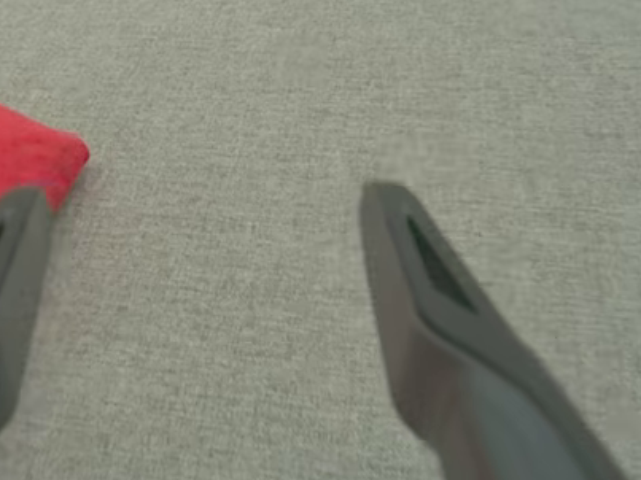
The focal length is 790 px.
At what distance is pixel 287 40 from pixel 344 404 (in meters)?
0.152

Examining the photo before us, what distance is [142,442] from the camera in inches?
7.72

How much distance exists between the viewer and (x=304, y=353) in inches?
8.28

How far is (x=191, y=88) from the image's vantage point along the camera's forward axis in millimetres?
280

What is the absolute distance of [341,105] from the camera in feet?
0.890

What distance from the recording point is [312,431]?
0.197 m

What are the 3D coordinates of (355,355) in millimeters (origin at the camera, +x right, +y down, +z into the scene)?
(8, 29, 210)

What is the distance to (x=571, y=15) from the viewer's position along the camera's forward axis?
0.303 meters

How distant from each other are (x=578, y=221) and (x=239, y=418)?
11.0 centimetres

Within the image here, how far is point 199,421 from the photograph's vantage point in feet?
0.653

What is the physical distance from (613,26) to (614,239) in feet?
0.342

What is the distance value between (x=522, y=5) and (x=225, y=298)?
172 millimetres

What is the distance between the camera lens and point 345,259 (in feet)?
0.750

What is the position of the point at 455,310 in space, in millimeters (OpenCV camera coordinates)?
(14, 7, 91)

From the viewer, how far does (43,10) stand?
32.5 centimetres

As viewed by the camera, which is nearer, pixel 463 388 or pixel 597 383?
pixel 463 388

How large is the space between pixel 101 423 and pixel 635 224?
0.154 meters

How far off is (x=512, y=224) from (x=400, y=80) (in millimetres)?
72

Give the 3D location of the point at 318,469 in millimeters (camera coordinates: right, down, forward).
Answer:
(-1, 53, 192)
